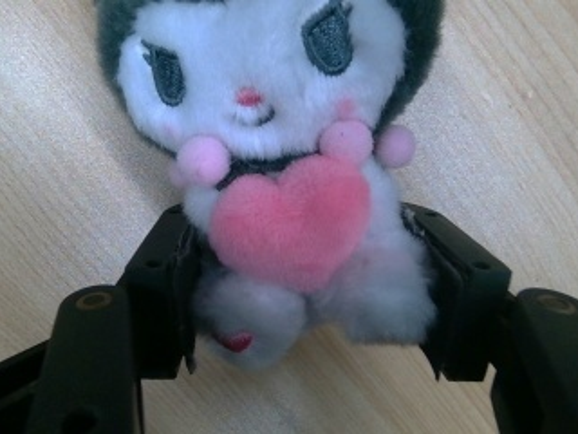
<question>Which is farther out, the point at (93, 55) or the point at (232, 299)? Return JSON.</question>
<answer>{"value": "point at (93, 55)"}</answer>
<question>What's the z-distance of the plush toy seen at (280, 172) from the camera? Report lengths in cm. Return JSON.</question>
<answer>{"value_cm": 7.7}</answer>
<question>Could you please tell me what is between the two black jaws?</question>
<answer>A plush toy is between the two black jaws.</answer>
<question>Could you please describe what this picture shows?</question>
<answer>A black and white plush toy with a pink heart on its front is held between two black gripper jaws above a light wood-grain surface.</answer>
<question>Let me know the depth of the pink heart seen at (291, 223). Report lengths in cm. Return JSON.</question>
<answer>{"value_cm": 7.3}</answer>
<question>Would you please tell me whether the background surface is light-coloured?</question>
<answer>Yes, it is light-coloured.</answer>
